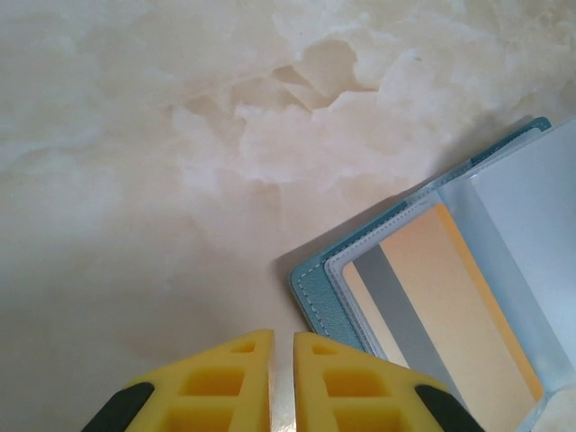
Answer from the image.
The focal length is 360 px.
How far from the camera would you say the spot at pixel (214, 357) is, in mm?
74 millimeters
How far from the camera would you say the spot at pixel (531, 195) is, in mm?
145 millimeters
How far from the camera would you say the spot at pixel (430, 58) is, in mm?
163 millimeters
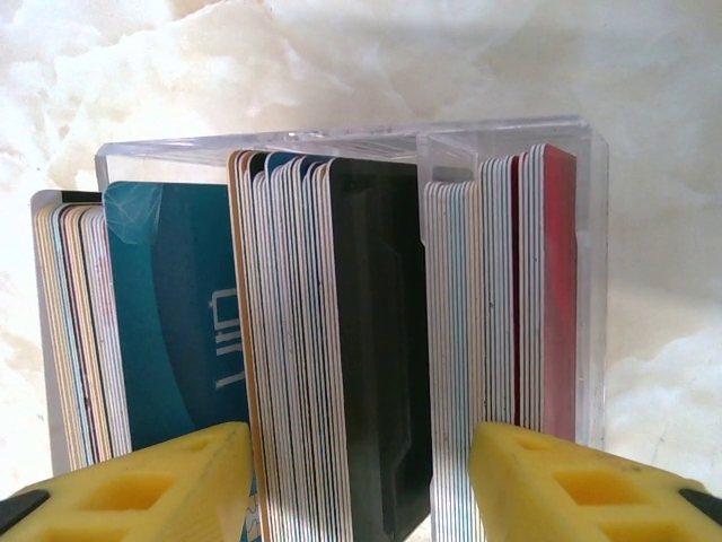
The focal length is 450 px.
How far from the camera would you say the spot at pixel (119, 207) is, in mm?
79 millimeters
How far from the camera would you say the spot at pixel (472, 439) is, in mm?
94 millimeters
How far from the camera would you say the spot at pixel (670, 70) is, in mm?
124 millimeters
